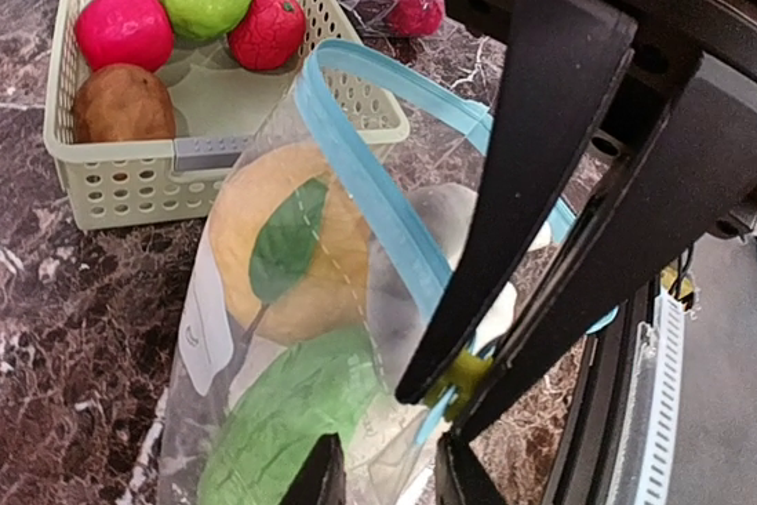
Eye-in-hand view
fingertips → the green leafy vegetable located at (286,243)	6.4cm
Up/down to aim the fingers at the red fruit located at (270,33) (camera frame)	up
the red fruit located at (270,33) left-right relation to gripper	left
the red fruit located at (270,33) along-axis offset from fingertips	31.4cm
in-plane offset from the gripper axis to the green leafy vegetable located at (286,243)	2.9cm to the left / 2.3cm up
